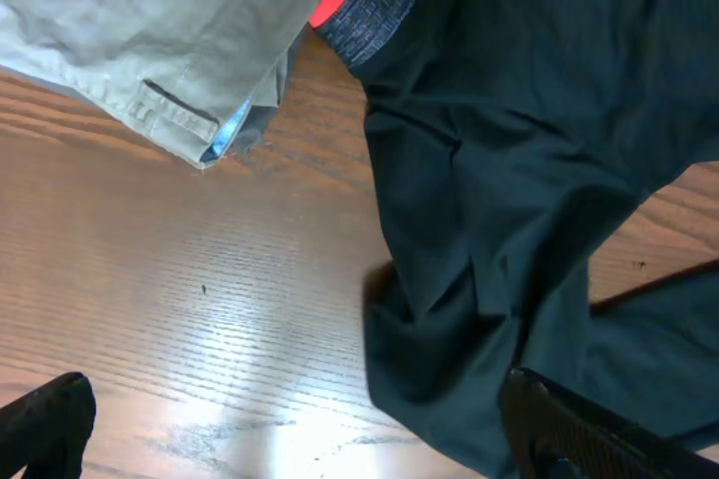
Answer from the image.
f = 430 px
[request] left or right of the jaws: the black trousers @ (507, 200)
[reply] right
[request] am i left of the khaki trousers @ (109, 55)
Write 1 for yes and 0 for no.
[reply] 0
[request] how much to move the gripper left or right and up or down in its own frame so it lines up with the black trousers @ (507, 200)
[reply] 0.148 metres to the right / 0.035 metres down
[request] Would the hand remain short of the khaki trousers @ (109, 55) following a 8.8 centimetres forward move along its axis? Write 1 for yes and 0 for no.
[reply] 1
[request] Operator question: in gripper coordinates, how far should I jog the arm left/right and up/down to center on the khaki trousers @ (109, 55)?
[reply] 0.101 metres to the left / 0.060 metres up
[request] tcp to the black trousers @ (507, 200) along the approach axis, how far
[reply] 0.213 metres
